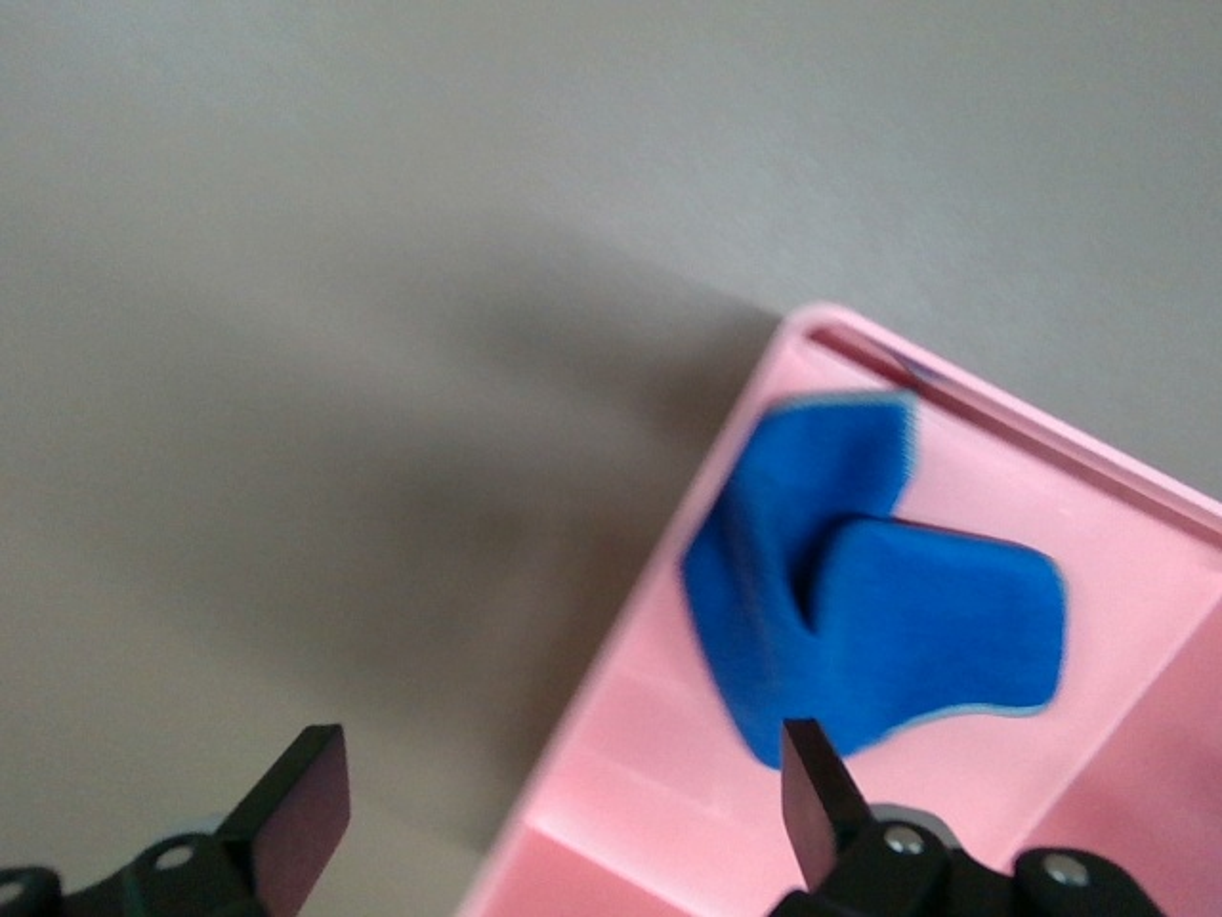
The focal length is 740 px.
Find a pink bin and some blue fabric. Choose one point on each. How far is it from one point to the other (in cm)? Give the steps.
Pink bin: at (646, 816), depth ≈ 39.0 cm
Blue fabric: at (837, 616), depth ≈ 30.4 cm
Difference across the image ≈ 14.5 cm
Depth difference = 39.0 − 30.4 = 8.6 cm
Total distance = √(difference across the image² + depth difference²) = √(14.5² + 8.6²) = 16.9 cm
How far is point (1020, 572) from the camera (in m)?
0.318
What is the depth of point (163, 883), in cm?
9.7
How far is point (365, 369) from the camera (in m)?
0.365
